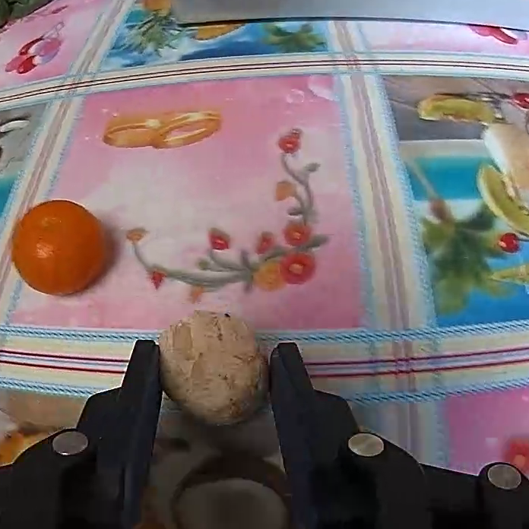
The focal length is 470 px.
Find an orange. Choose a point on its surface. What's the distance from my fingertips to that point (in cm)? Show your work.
Where the fingertips would meet: pixel (214, 361), depth ≈ 12.9 cm
Orange: pixel (59, 248), depth ≈ 14.8 cm
Ahead = object depth - fingertip depth = 14.8 - 12.9 = 1.9 cm
Right of the fingertips ≈ -5.1 cm
Down from the fingertips ≈ -3.1 cm
Distance = √(ahead² + right² + down²) = √(1.9² + (-5.1)² + (-3.1)²) = 6.3 cm
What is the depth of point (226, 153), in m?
0.19
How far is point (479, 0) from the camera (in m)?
0.20
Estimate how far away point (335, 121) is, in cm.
18.9
